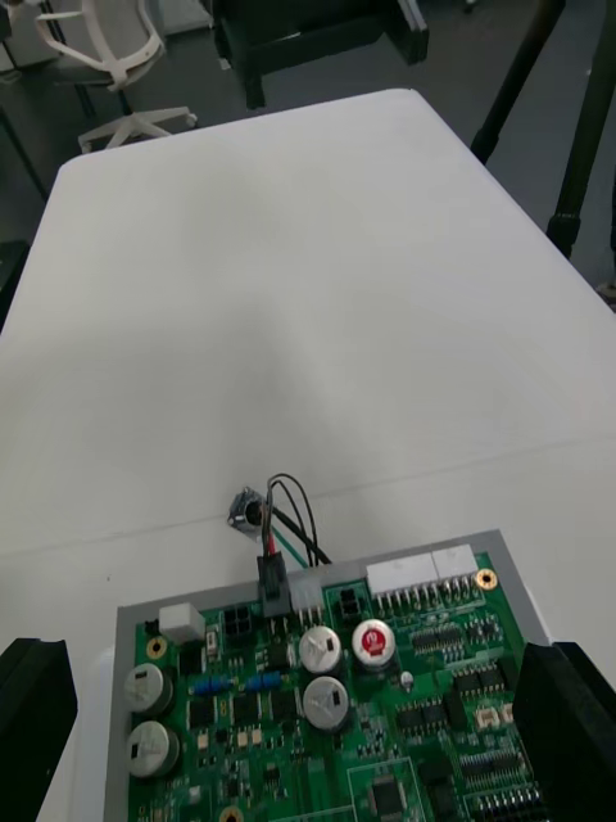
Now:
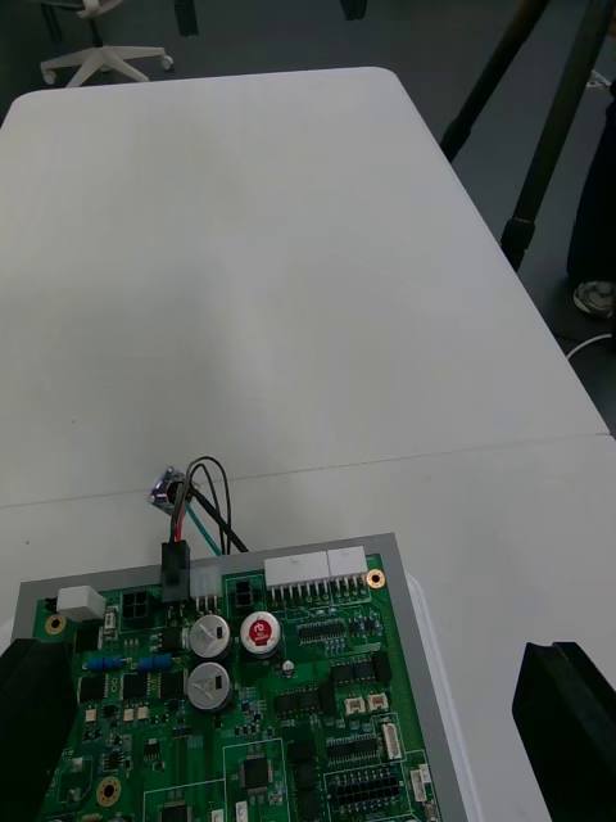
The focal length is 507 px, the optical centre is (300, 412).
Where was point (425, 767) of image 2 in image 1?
hidden
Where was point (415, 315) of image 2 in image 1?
[472, 317]
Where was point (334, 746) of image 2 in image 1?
[470, 765]
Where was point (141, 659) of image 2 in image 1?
[249, 679]
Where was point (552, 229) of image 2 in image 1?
[592, 226]
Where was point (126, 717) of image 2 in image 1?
[240, 741]
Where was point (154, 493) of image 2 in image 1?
[233, 516]
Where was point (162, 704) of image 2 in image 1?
[276, 726]
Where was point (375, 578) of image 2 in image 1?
[486, 578]
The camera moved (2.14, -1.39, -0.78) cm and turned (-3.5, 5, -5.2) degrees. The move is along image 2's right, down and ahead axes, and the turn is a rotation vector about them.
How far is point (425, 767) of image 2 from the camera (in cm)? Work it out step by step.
In image 1: hidden, so can't triangulate
Depth ≈ 20.4 cm
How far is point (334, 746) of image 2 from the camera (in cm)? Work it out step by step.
In image 1: (470, 765)
Lens distortion: small
Corrected for the turn = (470, 765) rotated by (3.5, -5, 5.2) degrees = (387, 725)
Shift in x = 387 - 334 = 53 px
Pixels from centre = 387 - 300 = 87 px
Depth = (focal length * move right - pixels from centre * move ahead) / shift = (507 * 2.14 - 87 * (-0.78)) / 53 = (1084.98 - (-67.86)) / 53 = 1152.84 / 53 = 21.8 cm
